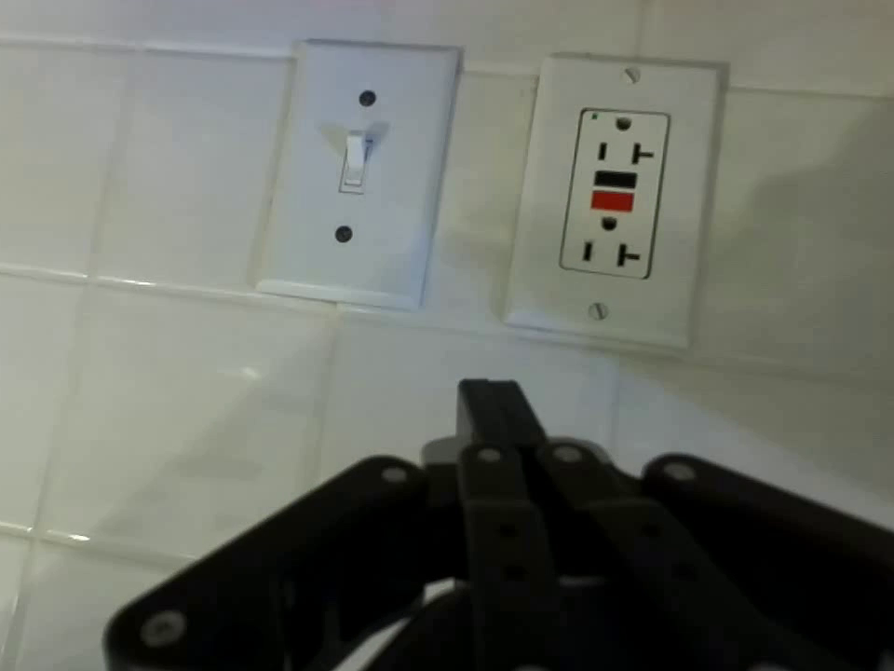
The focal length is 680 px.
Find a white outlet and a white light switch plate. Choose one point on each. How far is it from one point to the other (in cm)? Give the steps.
White outlet: pixel (608, 201), depth: about 26.5 cm
White light switch plate: pixel (358, 267), depth: about 27.5 cm
Offset across the image: about 10.0 cm
Depth offset = 27.5 - 26.5 = 1.0 cm
Straight-line distance = sqrt(offset across the image^2 + depth offset^2) = sqrt(10.0^2 + 1.0^2) = 10.0 cm
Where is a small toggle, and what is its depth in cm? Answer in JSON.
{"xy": [356, 158], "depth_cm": 28.3}
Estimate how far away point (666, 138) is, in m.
0.27
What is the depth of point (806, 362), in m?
0.25
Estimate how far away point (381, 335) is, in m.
0.28
